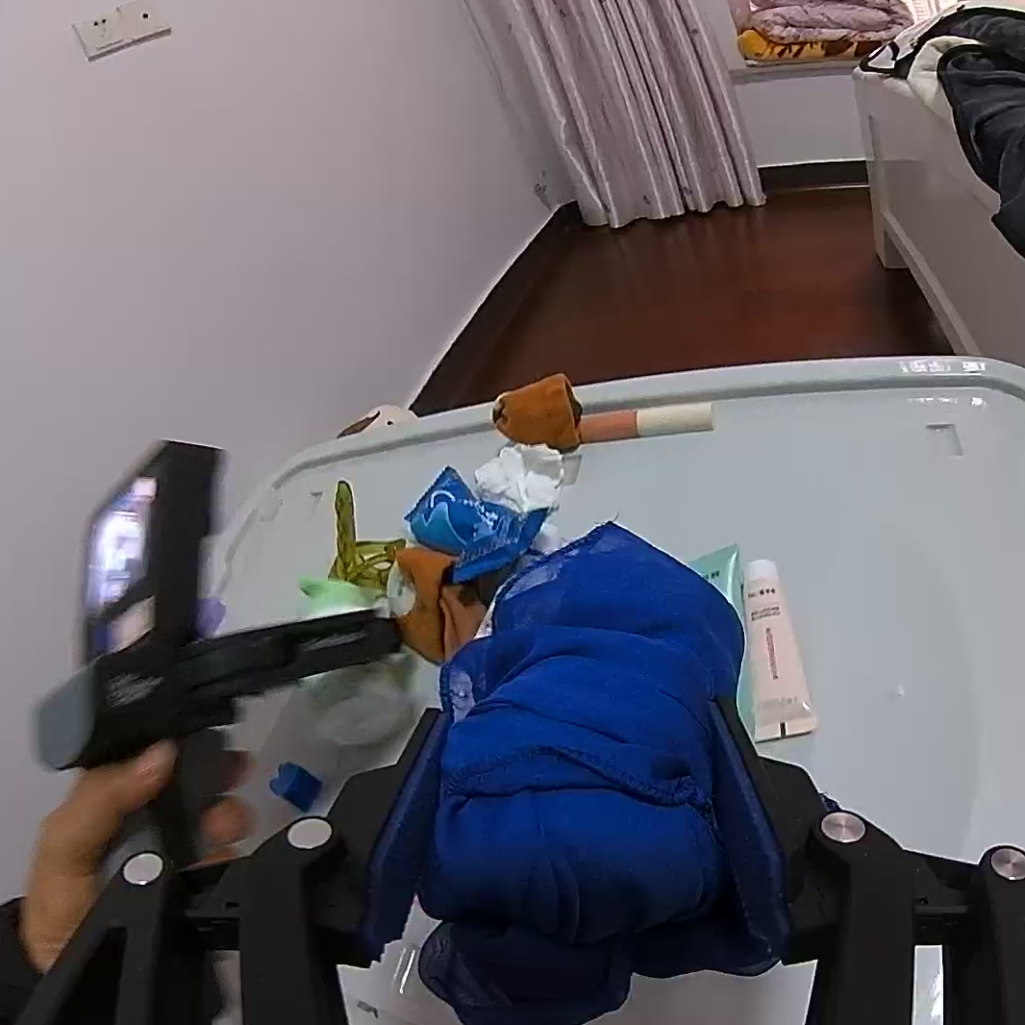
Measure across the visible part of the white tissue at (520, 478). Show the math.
Real size ≈ 5.2 cm
Edges: (475, 478), (562, 478)
Size in the image = 562 - 475 = 87 px
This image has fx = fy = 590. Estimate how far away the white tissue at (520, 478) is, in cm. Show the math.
Distance from the camera = focal length · real size / size in the image = 590 · 5.2 / 87 = 35.3 cm
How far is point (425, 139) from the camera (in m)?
1.056
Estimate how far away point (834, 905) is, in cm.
6.1
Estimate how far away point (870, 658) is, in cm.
22.5
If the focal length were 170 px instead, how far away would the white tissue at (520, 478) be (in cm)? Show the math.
Distance from the camera = focal length · real size / size in the image = 170 · 5.2 / 87 = 10.2 cm
